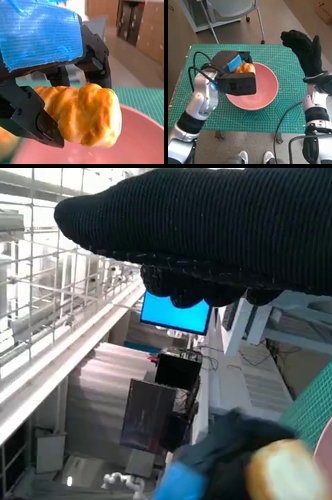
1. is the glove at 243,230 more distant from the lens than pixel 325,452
no
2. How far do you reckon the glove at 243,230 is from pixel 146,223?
That's roughly 2.4cm.
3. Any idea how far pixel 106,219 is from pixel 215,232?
I get 3.0cm.
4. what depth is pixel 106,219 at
Roughly 7.4cm from the viewpoint.
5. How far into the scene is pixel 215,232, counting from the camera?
The camera is 6.4cm from pixel 215,232.
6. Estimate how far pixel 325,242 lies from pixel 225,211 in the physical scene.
The distance is about 2.3cm.
